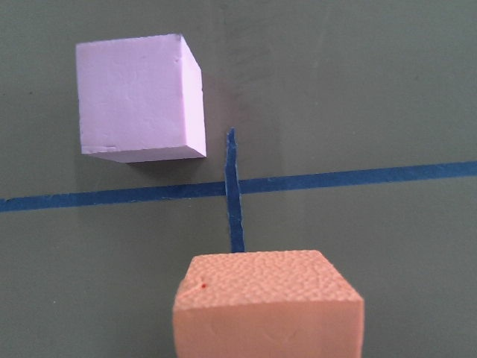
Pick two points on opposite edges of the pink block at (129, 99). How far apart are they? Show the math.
Actual size ≈ 8.0 cm
Edges: (78, 103), (203, 94)
Size in pixels = √((203 - 78)² + (103 - 94)²) = 125 px
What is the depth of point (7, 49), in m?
0.26
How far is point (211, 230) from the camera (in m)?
0.24
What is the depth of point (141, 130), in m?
0.19
